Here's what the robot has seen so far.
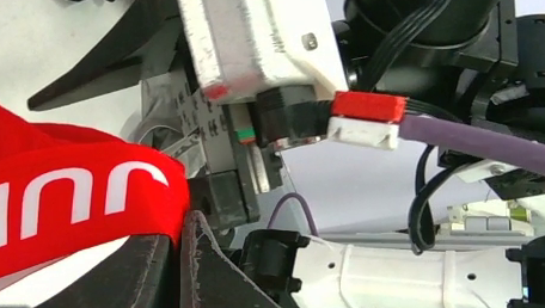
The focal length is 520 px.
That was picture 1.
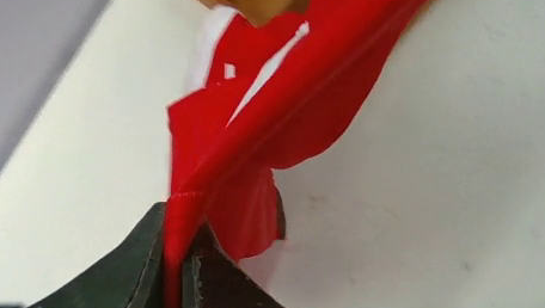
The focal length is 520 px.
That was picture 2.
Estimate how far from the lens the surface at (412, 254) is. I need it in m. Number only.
0.432
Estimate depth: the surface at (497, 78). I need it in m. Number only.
0.457
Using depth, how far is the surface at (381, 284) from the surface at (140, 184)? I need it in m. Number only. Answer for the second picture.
0.254
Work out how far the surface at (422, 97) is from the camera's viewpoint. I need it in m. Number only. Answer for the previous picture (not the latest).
0.255
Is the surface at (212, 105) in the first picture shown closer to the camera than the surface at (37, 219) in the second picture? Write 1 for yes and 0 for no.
1
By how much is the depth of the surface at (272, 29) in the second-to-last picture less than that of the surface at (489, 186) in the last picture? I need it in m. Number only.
0.281
